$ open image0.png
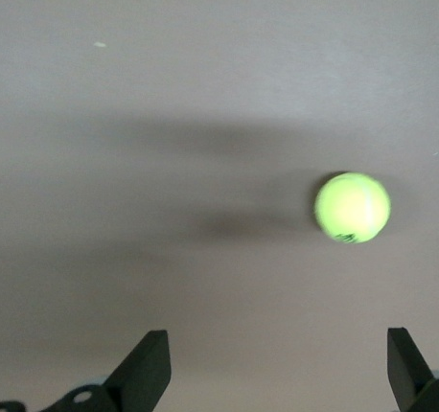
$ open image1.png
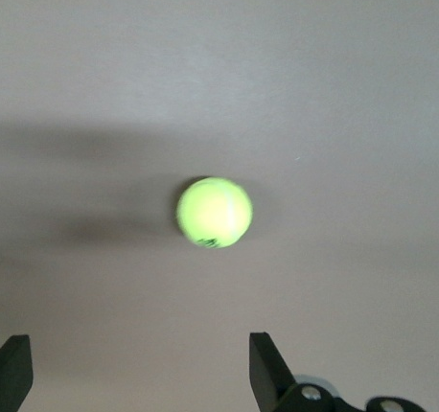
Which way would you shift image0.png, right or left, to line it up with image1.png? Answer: Left
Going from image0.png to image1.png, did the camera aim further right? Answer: Yes
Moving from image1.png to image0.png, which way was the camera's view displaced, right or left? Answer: Left
